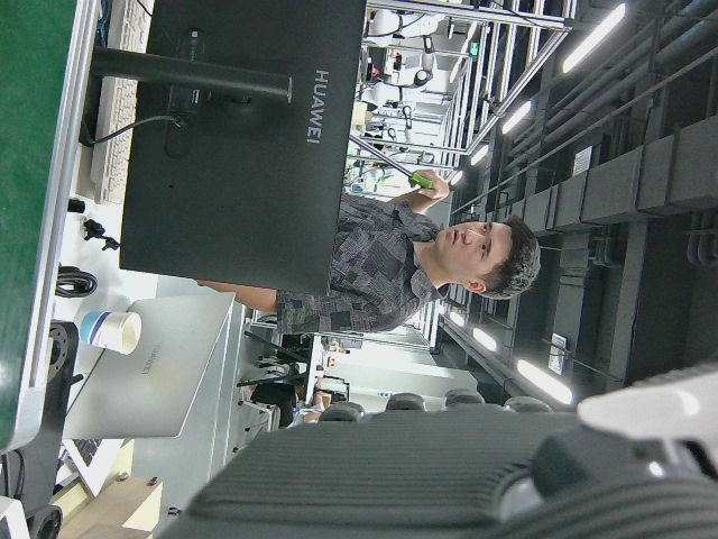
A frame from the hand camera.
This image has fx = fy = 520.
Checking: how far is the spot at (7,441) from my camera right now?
33.9 cm
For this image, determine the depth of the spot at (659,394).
7.9 cm
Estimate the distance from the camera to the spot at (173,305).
96.4 cm
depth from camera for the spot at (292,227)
75.6 cm
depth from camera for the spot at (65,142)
30.7 cm
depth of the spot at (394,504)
7.8 cm
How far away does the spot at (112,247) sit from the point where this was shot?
87.1 cm
